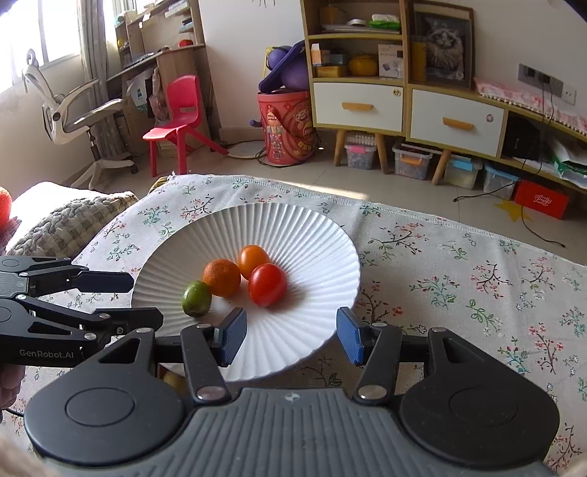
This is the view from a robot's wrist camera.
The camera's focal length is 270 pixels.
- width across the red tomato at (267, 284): 1.4 inches
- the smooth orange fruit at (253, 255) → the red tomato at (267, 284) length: 1.6 inches
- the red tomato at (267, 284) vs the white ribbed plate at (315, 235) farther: the white ribbed plate
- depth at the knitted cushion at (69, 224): 14.3 inches
